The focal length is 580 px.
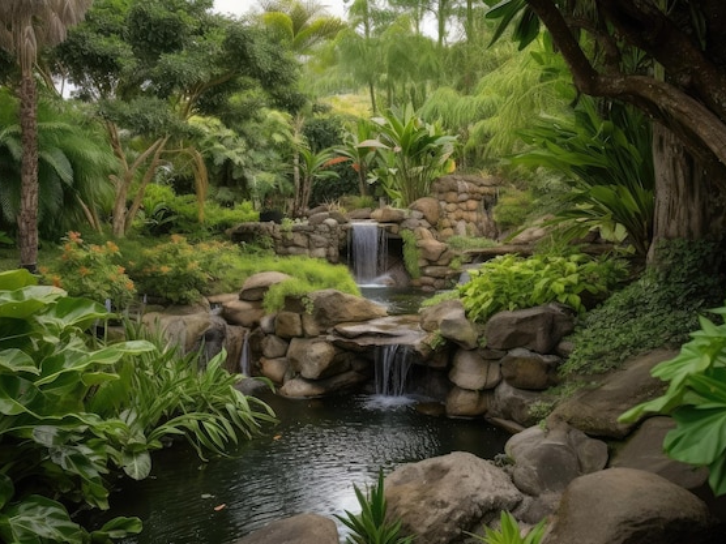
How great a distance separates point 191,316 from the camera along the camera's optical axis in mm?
6573

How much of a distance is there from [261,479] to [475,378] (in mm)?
2157

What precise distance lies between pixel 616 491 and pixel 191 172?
11.3 m

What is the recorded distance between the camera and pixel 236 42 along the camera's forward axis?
793cm

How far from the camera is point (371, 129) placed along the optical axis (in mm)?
14513

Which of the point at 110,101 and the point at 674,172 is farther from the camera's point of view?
the point at 110,101

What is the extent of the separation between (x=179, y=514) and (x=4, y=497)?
49.4 inches

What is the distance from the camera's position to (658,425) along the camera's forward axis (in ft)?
10.3

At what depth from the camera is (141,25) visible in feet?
25.2

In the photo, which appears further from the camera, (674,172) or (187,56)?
(187,56)

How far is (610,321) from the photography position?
4.27 metres

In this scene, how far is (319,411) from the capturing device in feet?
18.5

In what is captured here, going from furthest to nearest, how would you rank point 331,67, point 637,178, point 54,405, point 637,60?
point 331,67
point 637,178
point 637,60
point 54,405

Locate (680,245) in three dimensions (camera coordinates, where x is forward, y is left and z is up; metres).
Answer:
(4.01, -2.16, 0.18)

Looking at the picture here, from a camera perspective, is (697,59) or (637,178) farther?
(637,178)

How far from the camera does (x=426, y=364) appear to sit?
5.83 metres

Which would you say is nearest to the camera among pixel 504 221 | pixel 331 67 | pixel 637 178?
pixel 637 178

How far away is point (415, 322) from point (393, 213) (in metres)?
5.64

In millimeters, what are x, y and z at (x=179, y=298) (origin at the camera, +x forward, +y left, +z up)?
(7015, 2246, -320)

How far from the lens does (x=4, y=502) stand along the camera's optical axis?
2507 millimetres

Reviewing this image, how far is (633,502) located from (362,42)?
14.3 metres

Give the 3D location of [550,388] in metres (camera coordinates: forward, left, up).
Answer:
(4.64, -1.48, -0.92)

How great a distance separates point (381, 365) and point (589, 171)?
9.12 ft
